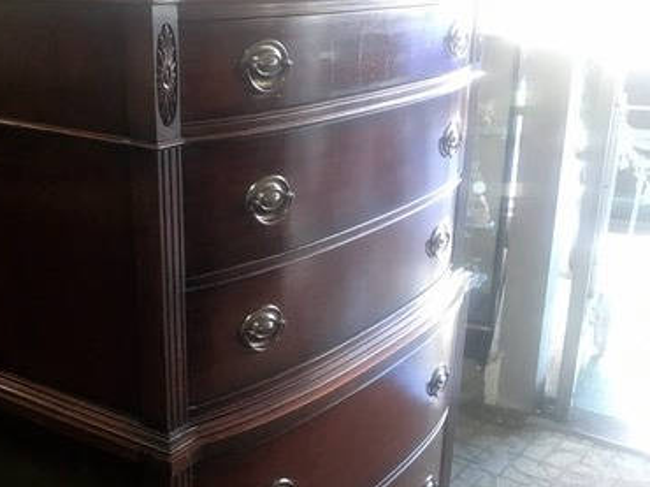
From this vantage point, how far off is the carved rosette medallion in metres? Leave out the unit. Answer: 1.87
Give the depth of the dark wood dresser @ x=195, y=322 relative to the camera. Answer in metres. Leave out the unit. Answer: 2.04
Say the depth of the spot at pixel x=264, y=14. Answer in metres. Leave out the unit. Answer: 1.95
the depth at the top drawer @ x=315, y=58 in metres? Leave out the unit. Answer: 2.06
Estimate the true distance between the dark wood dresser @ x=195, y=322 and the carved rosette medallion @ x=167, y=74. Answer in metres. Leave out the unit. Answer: 0.37
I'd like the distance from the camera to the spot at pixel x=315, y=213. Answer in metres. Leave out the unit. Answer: 2.16
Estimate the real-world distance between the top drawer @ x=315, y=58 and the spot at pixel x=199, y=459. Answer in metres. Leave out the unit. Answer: 0.62
